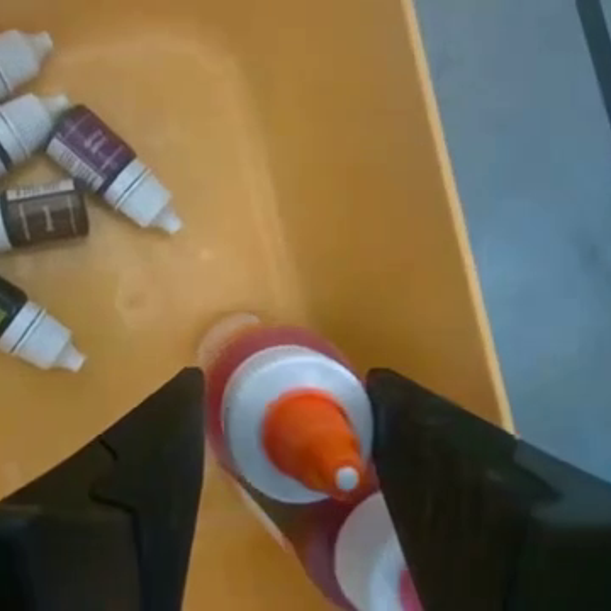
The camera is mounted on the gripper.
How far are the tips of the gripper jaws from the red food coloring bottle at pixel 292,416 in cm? My estimate: 1.8 centimeters.
